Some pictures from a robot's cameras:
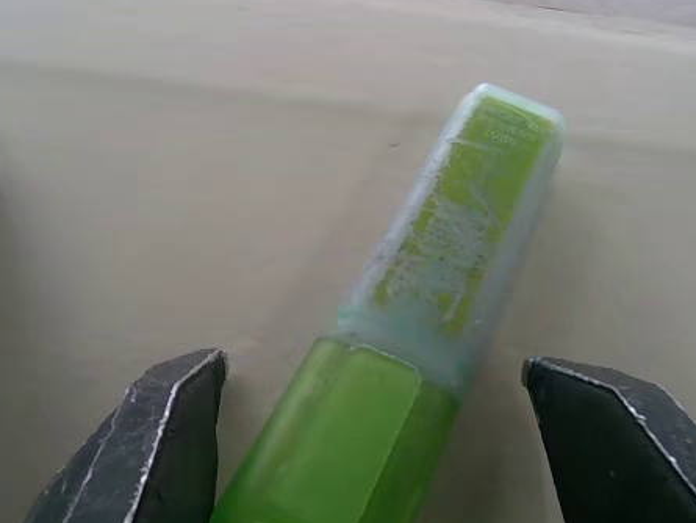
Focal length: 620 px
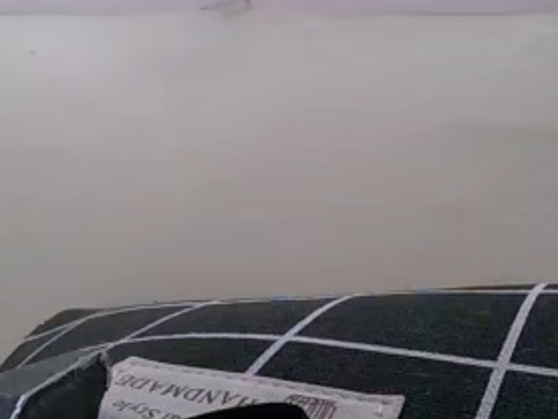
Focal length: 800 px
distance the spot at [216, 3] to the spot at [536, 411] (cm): 29.3
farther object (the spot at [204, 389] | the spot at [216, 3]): spot at [216, 3]
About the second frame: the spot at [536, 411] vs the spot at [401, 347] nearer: spot at [536, 411]
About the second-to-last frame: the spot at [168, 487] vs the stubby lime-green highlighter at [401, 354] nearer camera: spot at [168, 487]
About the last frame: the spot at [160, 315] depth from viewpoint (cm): 18.1
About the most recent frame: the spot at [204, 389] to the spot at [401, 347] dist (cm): 3.6
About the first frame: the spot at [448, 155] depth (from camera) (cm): 11.9
